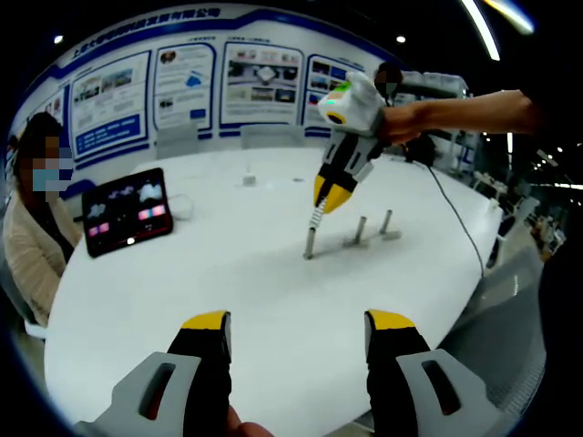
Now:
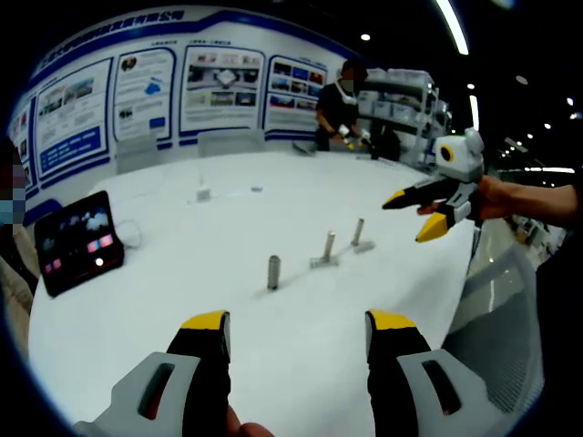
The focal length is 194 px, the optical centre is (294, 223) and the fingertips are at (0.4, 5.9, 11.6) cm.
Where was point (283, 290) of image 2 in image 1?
[318, 261]
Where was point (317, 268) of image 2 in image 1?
[349, 247]
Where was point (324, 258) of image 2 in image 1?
[355, 240]
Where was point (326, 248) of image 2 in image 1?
[358, 230]
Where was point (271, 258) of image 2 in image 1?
[310, 229]
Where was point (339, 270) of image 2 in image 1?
[368, 252]
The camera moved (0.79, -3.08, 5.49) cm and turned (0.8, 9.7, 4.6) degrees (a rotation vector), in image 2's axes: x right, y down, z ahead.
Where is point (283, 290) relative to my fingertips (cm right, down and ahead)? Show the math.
Match in image 1: (318, 261)
Lens distortion: too large to triangulate
Depth ≈ 26.9 cm
Right of the camera ≈ -1.5 cm
Down from the camera ≈ 9.8 cm
From the fingertips = (right, down, depth) − fingertips = (-1.5, 9.8, 26.9) − (0.4, 5.9, 11.6) = (-1.9, 3.9, 15.3) cm
Is that point where the fingertips would close? no
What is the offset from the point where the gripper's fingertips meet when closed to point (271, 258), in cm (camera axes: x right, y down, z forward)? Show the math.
Match in image 1: (310, 229)
Lens distortion: small
With the camera's turn undone = (310, 229) rotated by (-0.8, -9.7, -4.6) degrees = (278, 232)
Shift in y = 232 − 258 = -26 px
Pixels from centre = 232 − 223 = 9 px
Depth = (focal length × move down − pixels from centre × move ahead) ÷ shift = (194 × (-3.08) − 9 × 5.49) ÷ (-26) = (-597.52 − 49.41) ÷ (-26) = -646.93 ÷ (-26) = 24.9 cm
Right of the camera = (x − centre x) × depth ÷ focal length = (271 − 294) × 24.9 ÷ 194 = -3.0 cm
Down from the camera = (y − centre y) × depth ÷ focal length = (258 − 223) × 24.9 ÷ 194 = 4.5 cm
From the fingertips = (right, down, depth) − fingertips = (-3.0, 4.5, 24.9) − (0.4, 5.9, 11.6) = (-3.4, -1.4, 13.3) cm
Is that point where the fingertips would close? no
